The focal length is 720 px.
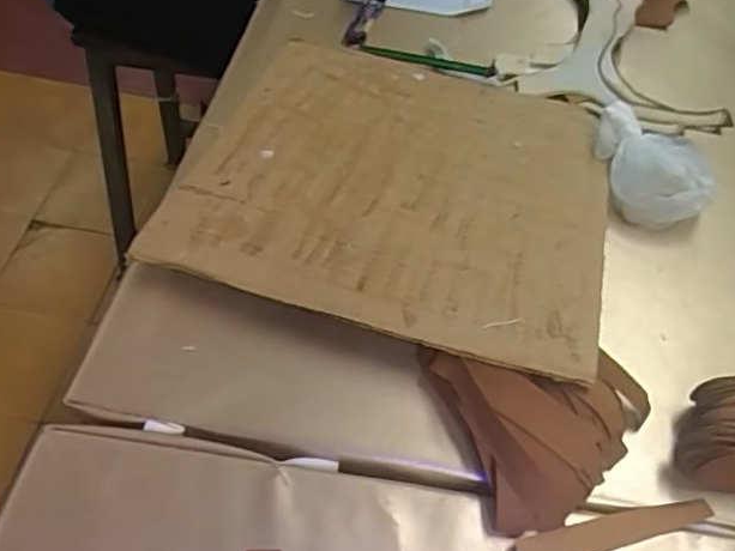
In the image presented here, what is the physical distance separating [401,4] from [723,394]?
44.4cm

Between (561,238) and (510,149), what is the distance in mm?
99

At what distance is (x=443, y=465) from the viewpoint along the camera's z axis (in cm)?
43.0

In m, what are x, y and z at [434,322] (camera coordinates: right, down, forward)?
(0.043, 0.030, 0.448)

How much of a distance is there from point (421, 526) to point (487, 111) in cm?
34.2

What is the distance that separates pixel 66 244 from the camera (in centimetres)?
132.7

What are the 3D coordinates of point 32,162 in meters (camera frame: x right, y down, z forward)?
(-0.613, -0.207, 1.370)

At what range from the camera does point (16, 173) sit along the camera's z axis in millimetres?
1372

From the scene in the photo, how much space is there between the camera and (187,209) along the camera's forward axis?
0.505 m

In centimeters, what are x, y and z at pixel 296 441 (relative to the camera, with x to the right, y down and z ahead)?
(-4.2, 10.1, 43.7)

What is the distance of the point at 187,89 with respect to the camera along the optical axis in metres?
1.421

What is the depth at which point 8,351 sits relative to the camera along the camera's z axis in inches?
47.97

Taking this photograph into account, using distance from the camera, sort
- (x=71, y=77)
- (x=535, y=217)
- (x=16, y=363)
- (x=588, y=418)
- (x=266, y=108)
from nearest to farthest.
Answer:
(x=588, y=418), (x=535, y=217), (x=266, y=108), (x=16, y=363), (x=71, y=77)

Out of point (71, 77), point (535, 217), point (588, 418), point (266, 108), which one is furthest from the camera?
point (71, 77)

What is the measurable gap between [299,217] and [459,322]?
0.139m

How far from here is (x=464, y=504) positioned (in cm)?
40.7

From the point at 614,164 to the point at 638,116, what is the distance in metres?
0.052

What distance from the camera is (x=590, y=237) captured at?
1.633 ft

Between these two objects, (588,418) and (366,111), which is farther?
(366,111)

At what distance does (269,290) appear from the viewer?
466mm

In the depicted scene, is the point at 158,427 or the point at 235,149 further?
the point at 235,149

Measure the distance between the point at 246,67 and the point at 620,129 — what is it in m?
0.307

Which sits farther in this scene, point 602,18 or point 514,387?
point 602,18
